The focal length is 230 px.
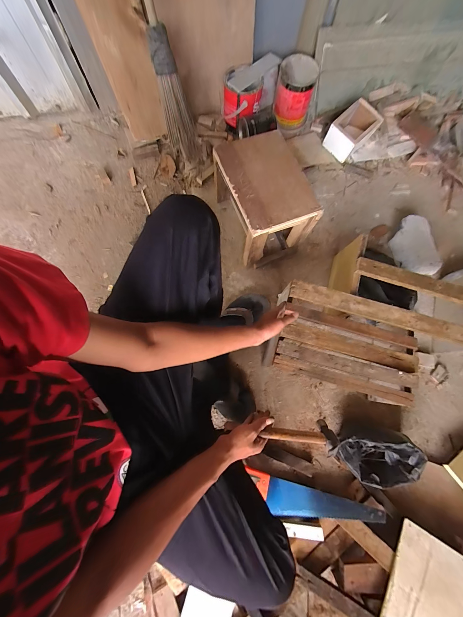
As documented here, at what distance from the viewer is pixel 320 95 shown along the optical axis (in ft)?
3.25

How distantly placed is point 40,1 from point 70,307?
118.2 cm

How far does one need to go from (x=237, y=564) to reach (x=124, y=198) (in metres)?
1.12

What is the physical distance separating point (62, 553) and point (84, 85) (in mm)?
1468

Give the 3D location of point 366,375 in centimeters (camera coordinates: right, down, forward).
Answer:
(34.3, 17.0, 59.8)

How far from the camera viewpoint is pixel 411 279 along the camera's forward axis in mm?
676

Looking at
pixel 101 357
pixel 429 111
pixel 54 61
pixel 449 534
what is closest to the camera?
pixel 101 357

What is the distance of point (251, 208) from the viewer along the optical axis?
2.151 ft

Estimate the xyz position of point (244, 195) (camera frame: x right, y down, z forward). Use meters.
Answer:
(0.036, -0.322, 0.670)

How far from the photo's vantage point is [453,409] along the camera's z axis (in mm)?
748

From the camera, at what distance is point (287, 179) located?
688 mm

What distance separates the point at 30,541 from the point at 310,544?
0.69 meters

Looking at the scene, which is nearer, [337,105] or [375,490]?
[375,490]

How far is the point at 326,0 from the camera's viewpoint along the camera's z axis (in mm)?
837

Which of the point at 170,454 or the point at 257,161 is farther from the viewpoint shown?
the point at 257,161

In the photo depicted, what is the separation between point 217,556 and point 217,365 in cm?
42.6

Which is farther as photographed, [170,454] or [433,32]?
[433,32]

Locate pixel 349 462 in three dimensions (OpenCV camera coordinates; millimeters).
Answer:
(324, 422, 644)

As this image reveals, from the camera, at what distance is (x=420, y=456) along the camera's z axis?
0.63m

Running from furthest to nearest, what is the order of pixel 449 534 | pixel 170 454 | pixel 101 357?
pixel 449 534 > pixel 170 454 > pixel 101 357

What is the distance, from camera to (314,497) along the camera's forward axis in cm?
64.7

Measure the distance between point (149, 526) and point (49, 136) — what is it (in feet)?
4.77

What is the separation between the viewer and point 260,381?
29.03 inches
